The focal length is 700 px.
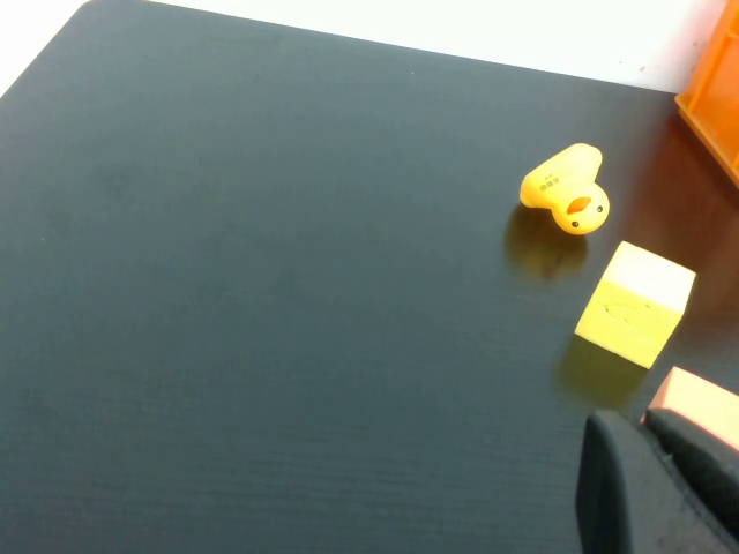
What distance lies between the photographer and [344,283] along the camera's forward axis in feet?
1.10

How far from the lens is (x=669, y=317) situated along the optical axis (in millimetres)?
308

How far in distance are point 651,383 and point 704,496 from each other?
0.830 ft

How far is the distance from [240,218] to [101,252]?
0.231ft

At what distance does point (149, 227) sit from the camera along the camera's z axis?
34.1cm

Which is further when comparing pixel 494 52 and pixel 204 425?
pixel 494 52

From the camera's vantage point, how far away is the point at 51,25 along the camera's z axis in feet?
1.68

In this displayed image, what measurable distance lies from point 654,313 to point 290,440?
0.556 feet

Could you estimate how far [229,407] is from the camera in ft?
0.88

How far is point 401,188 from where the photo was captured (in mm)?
407

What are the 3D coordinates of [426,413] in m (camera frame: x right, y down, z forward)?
(0.025, 0.052, 0.284)

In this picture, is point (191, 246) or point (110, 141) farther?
point (110, 141)

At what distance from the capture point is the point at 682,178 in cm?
48.2

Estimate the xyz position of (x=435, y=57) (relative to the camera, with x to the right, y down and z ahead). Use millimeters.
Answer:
(56, -185, 564)

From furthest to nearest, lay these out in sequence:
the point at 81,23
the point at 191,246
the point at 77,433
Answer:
the point at 81,23
the point at 191,246
the point at 77,433

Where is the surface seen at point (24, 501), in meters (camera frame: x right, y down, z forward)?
(-0.110, 0.070, 0.228)

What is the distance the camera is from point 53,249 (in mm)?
318

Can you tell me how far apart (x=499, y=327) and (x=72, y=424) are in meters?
0.19

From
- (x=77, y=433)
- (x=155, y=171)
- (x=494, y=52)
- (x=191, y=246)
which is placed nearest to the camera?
(x=77, y=433)

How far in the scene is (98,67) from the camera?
451 mm

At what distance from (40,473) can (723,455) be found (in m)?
0.21

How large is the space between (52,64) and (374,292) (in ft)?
0.89

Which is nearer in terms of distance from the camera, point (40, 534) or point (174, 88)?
point (40, 534)
